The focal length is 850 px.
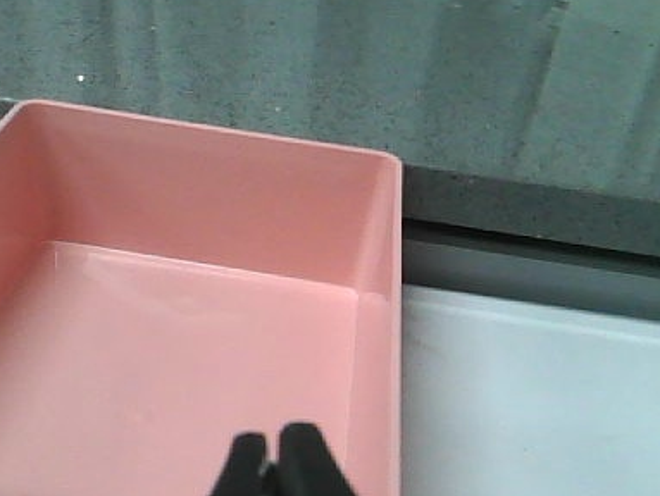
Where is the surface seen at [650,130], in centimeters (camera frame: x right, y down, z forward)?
(23.2, -8.5, 64.0)

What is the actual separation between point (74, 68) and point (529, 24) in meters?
0.440

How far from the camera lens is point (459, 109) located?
0.625 m

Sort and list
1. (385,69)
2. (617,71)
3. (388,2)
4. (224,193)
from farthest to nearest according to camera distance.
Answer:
1. (388,2)
2. (617,71)
3. (385,69)
4. (224,193)

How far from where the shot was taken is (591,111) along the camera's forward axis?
0.657 m

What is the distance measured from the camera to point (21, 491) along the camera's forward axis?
396 mm

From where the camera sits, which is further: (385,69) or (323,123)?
(385,69)

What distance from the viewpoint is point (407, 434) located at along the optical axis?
476 millimetres

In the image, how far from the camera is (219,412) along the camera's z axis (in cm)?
46.0

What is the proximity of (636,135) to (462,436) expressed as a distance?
0.915 ft

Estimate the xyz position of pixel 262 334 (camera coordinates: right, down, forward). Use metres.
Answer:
(-0.042, 0.054, 0.522)

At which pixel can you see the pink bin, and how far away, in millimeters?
(123,419), 444 millimeters

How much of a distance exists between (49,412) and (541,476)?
0.266 metres

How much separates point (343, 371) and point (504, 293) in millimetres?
155

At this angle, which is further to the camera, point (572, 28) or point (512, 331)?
point (572, 28)

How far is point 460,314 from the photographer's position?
1.894ft

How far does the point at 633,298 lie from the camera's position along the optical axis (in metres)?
0.599

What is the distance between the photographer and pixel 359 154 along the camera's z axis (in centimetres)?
52.7
